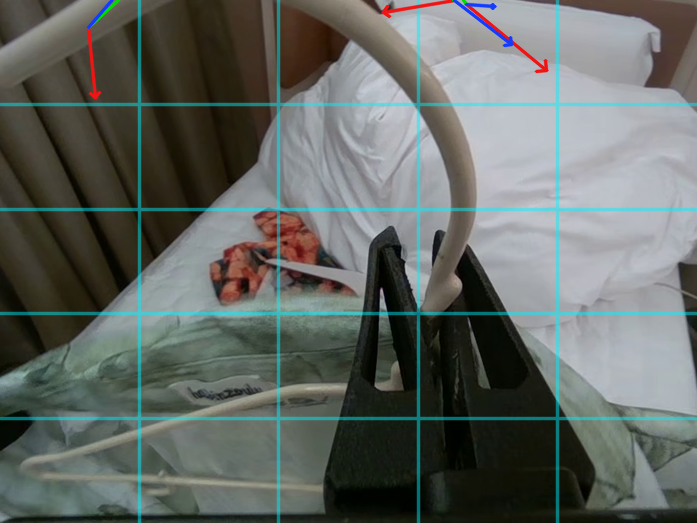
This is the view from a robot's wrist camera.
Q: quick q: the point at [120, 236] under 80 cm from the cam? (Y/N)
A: N
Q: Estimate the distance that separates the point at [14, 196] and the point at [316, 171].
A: 96 cm or so.
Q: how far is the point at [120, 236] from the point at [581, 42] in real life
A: My estimate is 161 cm.
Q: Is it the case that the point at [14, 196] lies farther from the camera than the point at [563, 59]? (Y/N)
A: Y
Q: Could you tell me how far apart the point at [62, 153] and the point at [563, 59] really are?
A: roughly 153 cm
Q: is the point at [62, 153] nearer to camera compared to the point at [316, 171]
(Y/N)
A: N
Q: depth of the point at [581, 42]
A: Around 117 cm.
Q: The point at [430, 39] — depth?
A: Estimated at 103 cm.
